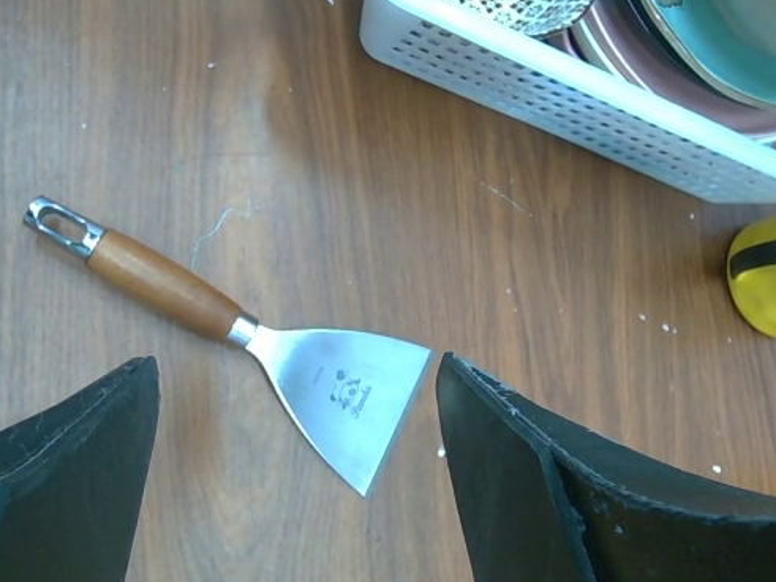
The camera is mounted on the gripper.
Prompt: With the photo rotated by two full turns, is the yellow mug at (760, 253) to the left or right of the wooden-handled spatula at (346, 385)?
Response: right

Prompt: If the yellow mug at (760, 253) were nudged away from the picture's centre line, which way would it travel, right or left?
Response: right

